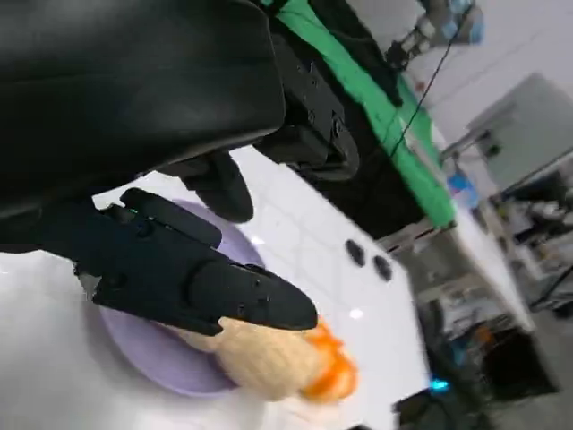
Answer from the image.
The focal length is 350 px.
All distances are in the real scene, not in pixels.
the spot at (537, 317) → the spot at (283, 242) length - 178 centimetres
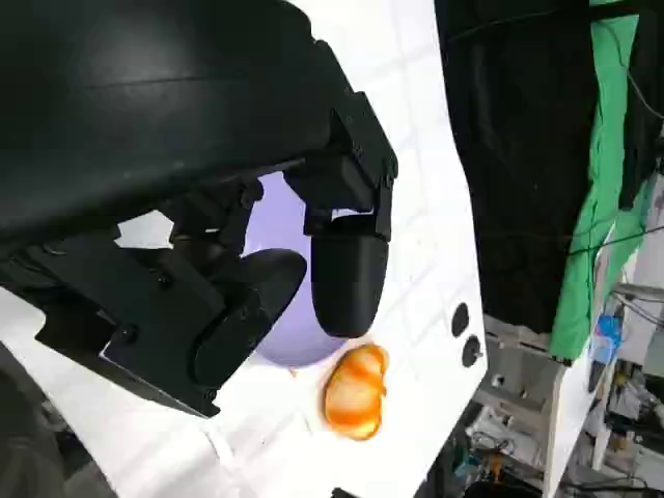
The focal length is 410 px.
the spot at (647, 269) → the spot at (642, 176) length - 75 centimetres
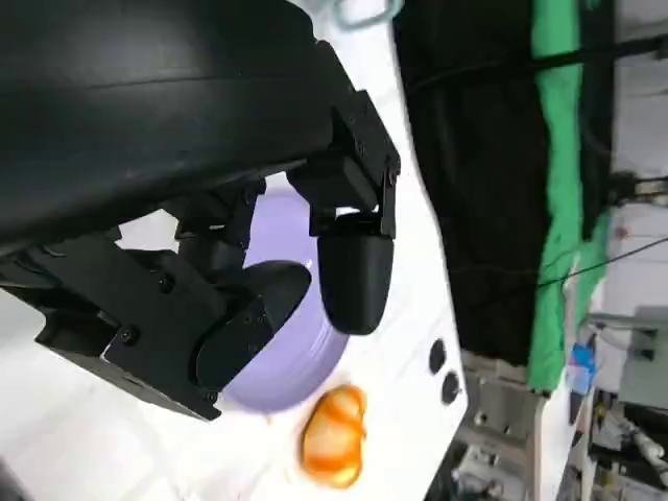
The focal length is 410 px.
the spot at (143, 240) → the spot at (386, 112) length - 34 centimetres
